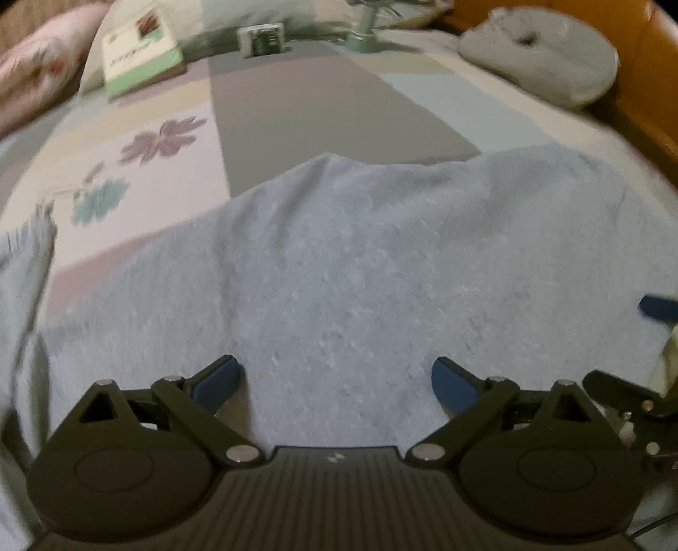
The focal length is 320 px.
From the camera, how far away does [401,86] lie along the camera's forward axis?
0.371 meters

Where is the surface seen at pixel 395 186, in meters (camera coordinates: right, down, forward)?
(0.042, -0.072, 0.215)

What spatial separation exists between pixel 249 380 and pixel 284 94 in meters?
0.357

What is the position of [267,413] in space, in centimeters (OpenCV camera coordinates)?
(-3.2, 5.9, 13.8)

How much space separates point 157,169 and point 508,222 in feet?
1.048

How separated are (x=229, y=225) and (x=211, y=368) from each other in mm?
104

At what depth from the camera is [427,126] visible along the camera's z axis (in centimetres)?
30.2

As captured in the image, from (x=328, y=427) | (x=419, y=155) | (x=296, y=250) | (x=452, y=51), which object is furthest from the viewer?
(x=452, y=51)

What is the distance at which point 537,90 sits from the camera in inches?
15.64

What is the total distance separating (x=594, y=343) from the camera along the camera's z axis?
15.1 centimetres

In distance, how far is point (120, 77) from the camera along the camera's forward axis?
40.5 cm

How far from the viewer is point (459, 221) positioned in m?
0.202

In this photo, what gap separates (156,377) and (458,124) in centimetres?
37.3

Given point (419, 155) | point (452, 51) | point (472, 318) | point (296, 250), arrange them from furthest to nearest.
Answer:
point (452, 51) → point (419, 155) → point (296, 250) → point (472, 318)

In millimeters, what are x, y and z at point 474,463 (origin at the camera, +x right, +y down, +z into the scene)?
(29, 37, 54)

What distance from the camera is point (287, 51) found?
479mm

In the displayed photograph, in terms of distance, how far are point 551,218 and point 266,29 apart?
0.557 meters

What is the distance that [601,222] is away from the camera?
0.202 metres

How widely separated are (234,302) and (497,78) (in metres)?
0.629

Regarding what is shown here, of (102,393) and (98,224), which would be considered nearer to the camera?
(102,393)

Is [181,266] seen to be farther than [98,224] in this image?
No

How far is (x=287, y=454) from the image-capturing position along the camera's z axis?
2.40 inches
